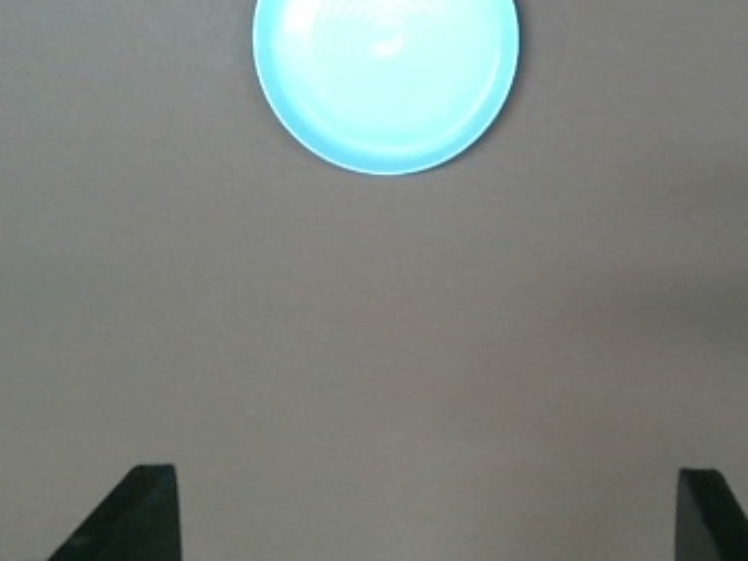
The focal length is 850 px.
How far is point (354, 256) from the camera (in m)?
0.626
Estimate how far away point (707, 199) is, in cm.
60.5
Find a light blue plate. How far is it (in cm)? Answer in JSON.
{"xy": [382, 7], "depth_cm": 59.1}
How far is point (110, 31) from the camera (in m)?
0.611
